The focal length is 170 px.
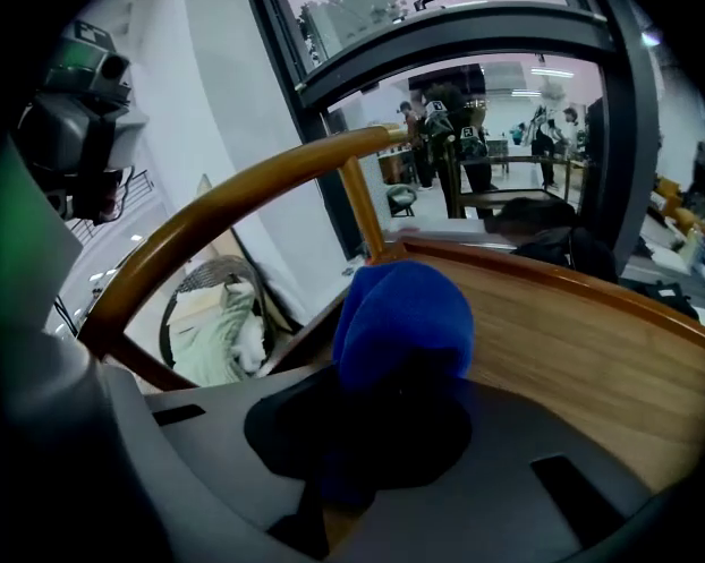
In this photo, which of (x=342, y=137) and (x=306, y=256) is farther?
(x=306, y=256)

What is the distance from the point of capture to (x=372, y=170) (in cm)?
78.3

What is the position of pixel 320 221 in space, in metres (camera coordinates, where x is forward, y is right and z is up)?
(0.619, -0.122, 0.225)

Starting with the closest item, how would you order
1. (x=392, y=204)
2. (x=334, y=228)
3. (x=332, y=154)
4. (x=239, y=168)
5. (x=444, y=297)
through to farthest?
1. (x=444, y=297)
2. (x=332, y=154)
3. (x=239, y=168)
4. (x=334, y=228)
5. (x=392, y=204)

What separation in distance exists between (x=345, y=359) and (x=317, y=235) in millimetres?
592

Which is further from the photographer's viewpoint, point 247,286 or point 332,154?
point 247,286

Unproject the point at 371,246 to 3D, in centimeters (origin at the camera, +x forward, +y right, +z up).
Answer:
(18.9, 2.1, 4.0)

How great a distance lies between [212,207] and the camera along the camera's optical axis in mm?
80

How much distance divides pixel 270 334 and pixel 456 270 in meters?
0.596

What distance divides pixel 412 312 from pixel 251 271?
639 millimetres

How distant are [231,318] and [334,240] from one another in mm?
477

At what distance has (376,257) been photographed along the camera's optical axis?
0.192 meters

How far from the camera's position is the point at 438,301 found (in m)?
0.084

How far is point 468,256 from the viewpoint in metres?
0.141

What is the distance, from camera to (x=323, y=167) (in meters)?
0.120

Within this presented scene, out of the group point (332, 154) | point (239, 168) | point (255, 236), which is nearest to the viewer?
point (332, 154)

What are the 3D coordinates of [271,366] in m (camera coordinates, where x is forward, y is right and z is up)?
(0.128, -0.068, -0.071)

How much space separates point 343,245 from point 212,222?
64.2cm

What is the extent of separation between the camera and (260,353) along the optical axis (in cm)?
45.3

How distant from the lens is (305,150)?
0.344 ft

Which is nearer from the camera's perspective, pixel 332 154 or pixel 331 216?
pixel 332 154

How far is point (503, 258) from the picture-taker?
118mm

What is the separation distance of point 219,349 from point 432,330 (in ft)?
1.753
